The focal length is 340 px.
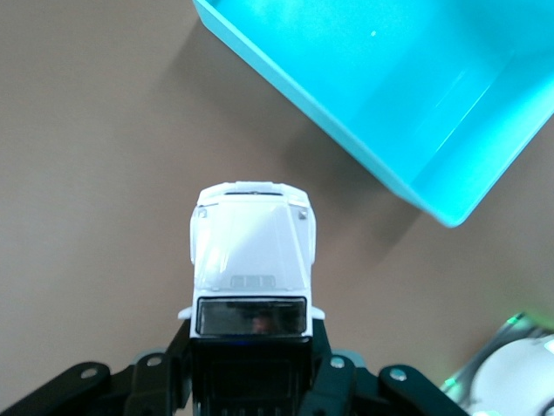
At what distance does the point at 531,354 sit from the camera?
47.0cm

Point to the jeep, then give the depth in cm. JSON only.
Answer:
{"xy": [250, 260], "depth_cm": 14.0}

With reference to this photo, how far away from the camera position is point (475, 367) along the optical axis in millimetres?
506

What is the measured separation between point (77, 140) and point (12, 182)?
7.7 cm

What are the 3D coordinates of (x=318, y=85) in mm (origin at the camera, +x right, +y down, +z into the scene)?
(45, -133, 368)

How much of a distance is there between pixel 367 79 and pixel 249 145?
15.1 cm

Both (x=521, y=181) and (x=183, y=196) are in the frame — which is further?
(x=521, y=181)

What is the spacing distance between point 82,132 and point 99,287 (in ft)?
0.56

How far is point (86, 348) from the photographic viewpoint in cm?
39.0

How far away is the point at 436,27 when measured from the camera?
0.38 meters

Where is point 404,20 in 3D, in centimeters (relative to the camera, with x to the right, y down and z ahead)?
(14.0, -20.7, 36.9)

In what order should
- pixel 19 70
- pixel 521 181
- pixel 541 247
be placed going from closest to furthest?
1. pixel 19 70
2. pixel 521 181
3. pixel 541 247

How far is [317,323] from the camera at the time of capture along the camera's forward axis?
14.6 centimetres

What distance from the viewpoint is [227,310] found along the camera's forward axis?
0.13m

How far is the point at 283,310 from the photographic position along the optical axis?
5.36 inches

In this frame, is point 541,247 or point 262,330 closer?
point 262,330

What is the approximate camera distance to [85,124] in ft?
1.10

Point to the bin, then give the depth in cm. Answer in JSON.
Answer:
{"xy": [416, 96], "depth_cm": 39.2}

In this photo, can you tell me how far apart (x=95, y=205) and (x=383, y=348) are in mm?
409
